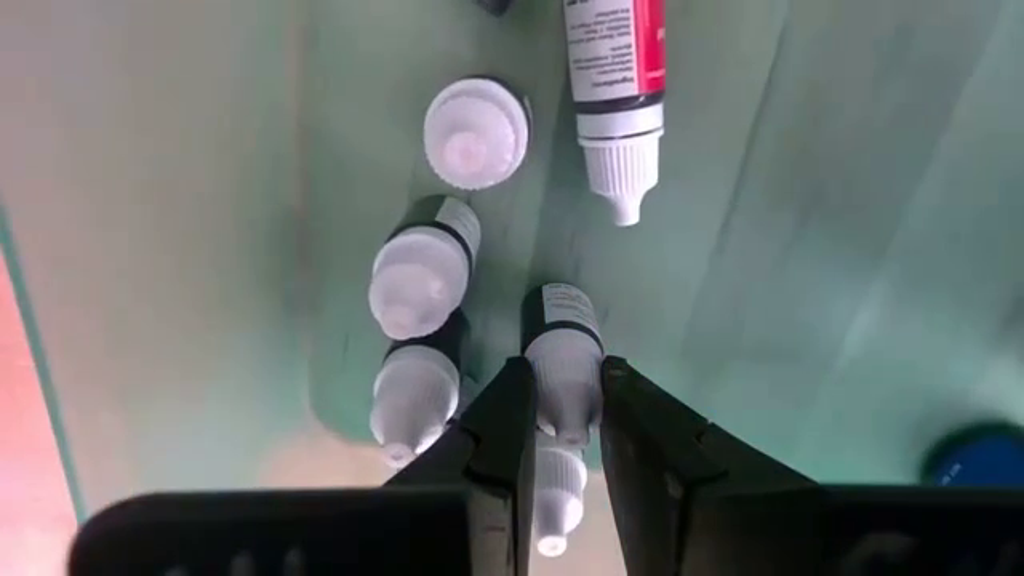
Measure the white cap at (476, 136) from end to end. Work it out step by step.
Physical span ≈ 1.7 cm
Edges: (476, 79), (476, 189)
Span in the image = 189 - 79 = 110 px
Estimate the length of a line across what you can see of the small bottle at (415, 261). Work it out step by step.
Physical span ≈ 1.7 cm
Edges: (387, 242), (463, 295)
Span in the image = √((463 - 387)² + (295 - 242)²) = 93 px
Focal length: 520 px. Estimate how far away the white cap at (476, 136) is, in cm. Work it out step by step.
Depth = focal length · physical span / span in the image = 520 · 1.7 / 110 = 8.0 cm
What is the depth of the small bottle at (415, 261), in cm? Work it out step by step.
Depth = focal length · physical span / span in the image = 520 · 1.7 / 93 = 9.5 cm
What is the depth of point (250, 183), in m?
0.122
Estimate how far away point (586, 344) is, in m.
0.104
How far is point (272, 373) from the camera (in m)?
0.144
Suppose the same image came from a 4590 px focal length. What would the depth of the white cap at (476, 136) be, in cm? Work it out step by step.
Depth = focal length · physical span / span in the image = 4590 · 1.7 / 110 = 70.9 cm
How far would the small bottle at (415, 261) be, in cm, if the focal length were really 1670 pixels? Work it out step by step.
Depth = focal length · physical span / span in the image = 1670 · 1.7 / 93 = 30.5 cm
